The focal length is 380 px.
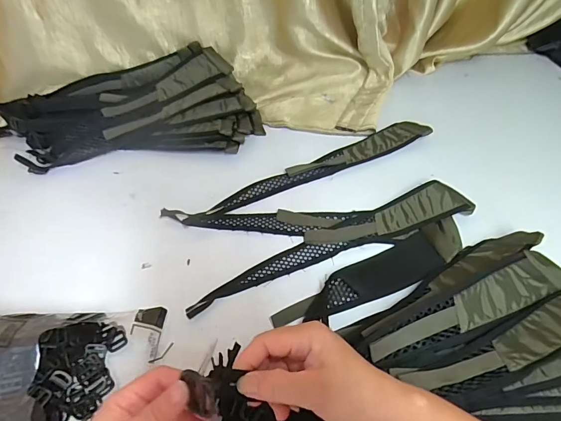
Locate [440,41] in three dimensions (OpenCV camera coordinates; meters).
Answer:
(0.378, -0.399, 0.905)

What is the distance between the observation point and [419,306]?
0.479m

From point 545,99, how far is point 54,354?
106.6 cm

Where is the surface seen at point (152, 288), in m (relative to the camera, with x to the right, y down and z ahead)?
(-0.197, 0.120, 0.589)

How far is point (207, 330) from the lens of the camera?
53.6 cm

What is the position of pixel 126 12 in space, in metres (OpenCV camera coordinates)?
(-0.317, -0.406, 0.786)

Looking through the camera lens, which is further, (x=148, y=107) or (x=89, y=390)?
(x=148, y=107)

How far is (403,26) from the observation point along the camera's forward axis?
2.732 feet

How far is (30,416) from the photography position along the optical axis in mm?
447

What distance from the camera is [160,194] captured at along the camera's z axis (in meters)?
0.707

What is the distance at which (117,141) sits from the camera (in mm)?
790

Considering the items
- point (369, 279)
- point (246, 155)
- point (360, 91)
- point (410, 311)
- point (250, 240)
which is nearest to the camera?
point (410, 311)

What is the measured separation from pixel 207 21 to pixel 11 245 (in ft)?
1.944

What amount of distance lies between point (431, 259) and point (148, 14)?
0.736 meters

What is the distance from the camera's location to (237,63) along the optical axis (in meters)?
0.918

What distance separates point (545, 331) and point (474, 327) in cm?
7.2

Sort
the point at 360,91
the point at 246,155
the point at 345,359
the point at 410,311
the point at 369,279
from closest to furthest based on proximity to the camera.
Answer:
1. the point at 345,359
2. the point at 410,311
3. the point at 369,279
4. the point at 246,155
5. the point at 360,91

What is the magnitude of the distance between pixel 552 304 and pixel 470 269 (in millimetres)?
100

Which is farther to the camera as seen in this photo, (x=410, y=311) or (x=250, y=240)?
(x=250, y=240)

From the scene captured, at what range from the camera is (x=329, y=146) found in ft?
2.563

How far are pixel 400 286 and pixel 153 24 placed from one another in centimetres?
72.8

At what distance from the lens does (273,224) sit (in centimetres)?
65.5

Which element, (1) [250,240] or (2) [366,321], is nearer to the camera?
(2) [366,321]
